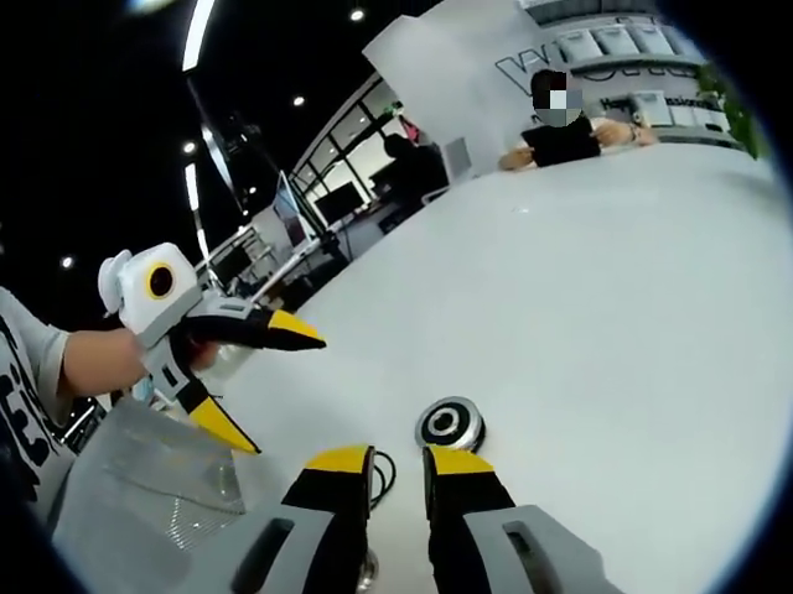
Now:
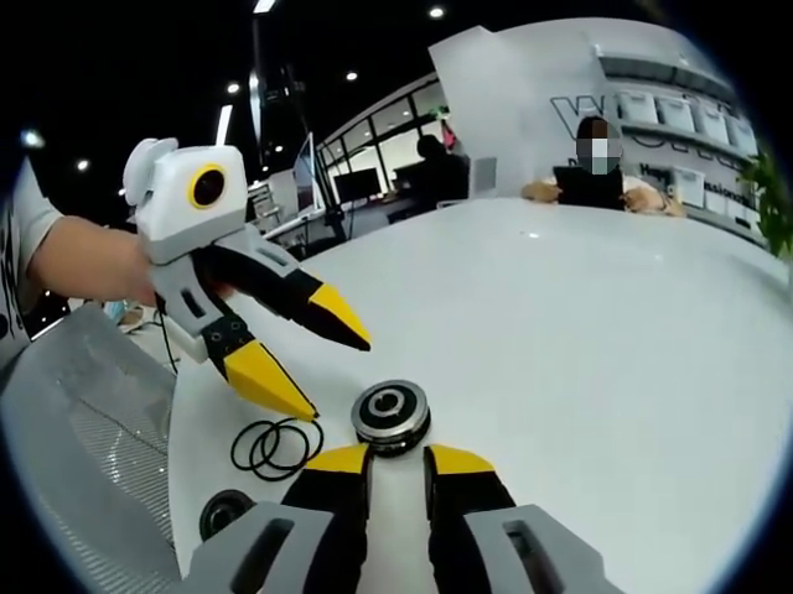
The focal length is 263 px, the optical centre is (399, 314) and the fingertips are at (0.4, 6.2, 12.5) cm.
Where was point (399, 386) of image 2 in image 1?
[450, 403]
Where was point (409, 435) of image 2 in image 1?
[470, 444]
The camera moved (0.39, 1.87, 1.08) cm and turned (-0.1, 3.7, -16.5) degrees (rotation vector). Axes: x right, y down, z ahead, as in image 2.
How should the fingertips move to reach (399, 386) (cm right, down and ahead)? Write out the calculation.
Same point in image 1: (450, 403)
Lens distortion: too large to triangulate
Depth ≈ 14.1 cm
Right of the camera = (x − centre x) × depth / focal length = (399 − 399) × 14.1 / 263 = 0.0 cm
Down from the camera = (y − centre y) × depth / focal length = (386 − 314) × 14.1 / 263 = 3.9 cm
From the fingertips = (right, down, depth) − fingertips = (0.0, 3.9, 14.1) − (0.4, 6.2, 12.5) = (-0.4, -2.3, 1.6) cm
Between the fingers? no
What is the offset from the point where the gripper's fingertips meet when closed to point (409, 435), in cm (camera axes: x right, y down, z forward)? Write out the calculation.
Same point in image 1: (470, 444)
Lens distortion: too large to triangulate
Depth ≈ 12.1 cm
Right of the camera ≈ 0.5 cm
Down from the camera ≈ 6.0 cm
From the fingertips = (right, down, depth) − fingertips = (0.5, 6.0, 12.1) − (0.4, 6.2, 12.5) = (0.1, -0.2, -0.4) cm
Between the fingers? yes
